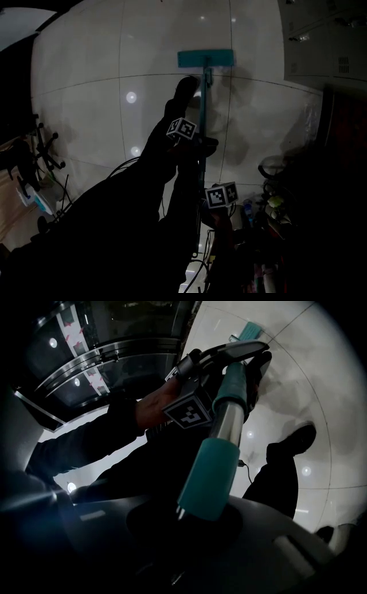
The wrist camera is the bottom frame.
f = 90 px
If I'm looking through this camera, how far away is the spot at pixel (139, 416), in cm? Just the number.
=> 15.3
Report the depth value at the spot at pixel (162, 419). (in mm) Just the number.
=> 154
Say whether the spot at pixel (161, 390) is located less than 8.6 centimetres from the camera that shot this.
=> nope
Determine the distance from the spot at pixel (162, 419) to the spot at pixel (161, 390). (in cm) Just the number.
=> 5.2
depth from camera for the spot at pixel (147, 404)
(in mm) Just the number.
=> 144
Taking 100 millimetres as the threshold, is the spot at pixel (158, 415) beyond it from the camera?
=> yep
